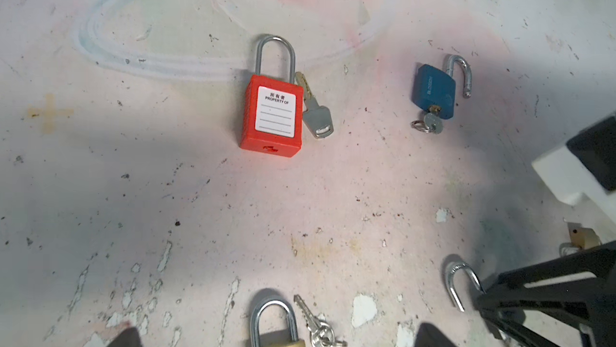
**If a tool sweeps the blue padlock at (436, 87) leftward in the camera image, does the blue padlock at (436, 87) get closer to the grey key at (318, 120)?
a. yes b. no**
a

**Facing the camera, which way do I nudge the blue padlock at (436, 87) so it gets nearer the grey key at (318, 120), my left or right?
a. right b. left**
a

